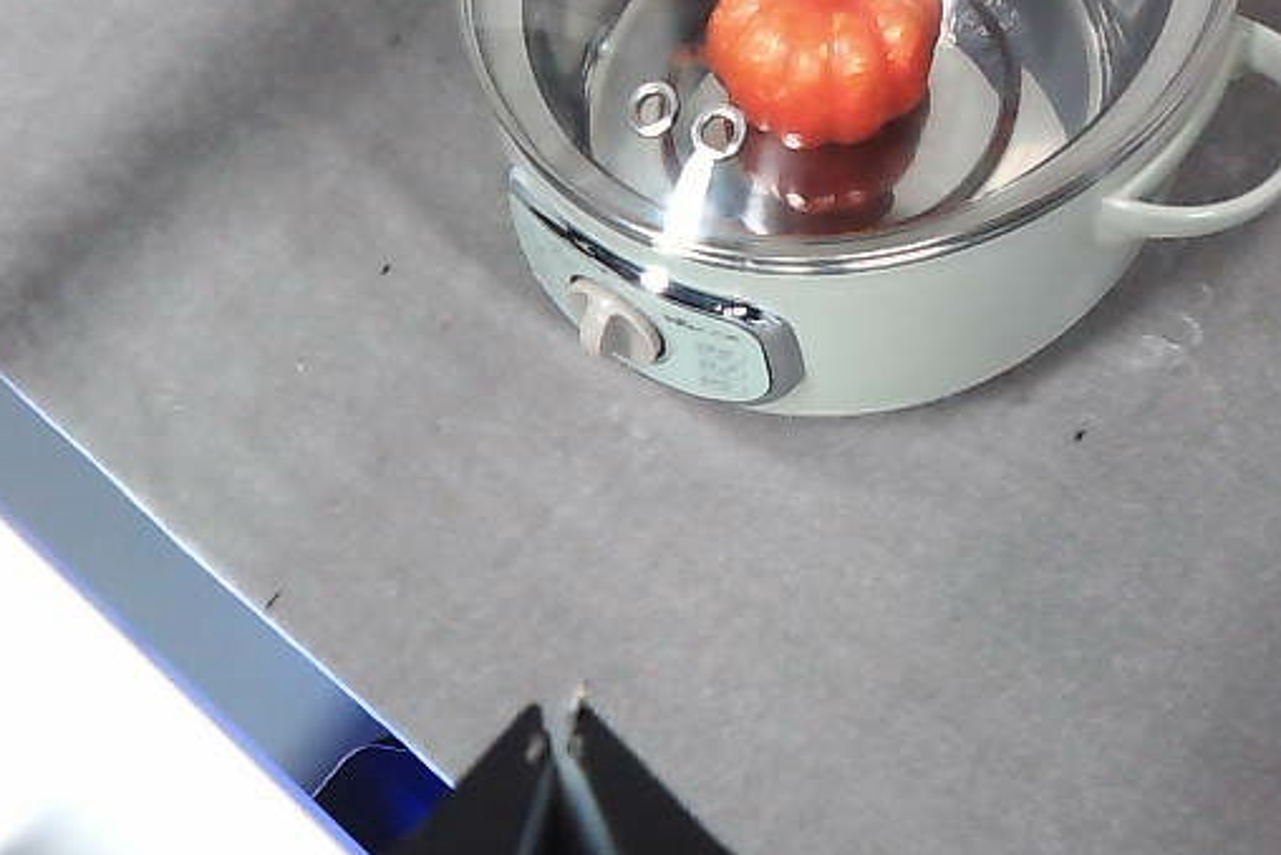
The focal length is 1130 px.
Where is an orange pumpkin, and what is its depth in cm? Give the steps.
Pixel: (820, 31)
Edge pixels: (706, 52), (940, 27)
Span in the image = √((940 - 706)² + (52 - 27)²) = 235 px
Real span ≈ 8.0 cm
Depth = focal length × real span / span in the image = 1130 × 8.0 / 235 = 38.5 cm
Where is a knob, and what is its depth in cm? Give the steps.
Pixel: (614, 326)
Edge pixels: (573, 303), (657, 359)
Span in the image = √((657 - 573)² + (359 - 303)²) = 101 px
Real span ≈ 3.6 cm
Depth = focal length × real span / span in the image = 1130 × 3.6 / 101 = 40.3 cm
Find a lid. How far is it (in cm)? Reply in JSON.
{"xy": [1078, 23], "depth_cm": 43.2}
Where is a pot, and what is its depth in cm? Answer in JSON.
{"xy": [893, 271], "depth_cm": 32.9}
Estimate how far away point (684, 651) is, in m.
0.442
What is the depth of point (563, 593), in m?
0.459
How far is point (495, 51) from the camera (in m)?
0.389
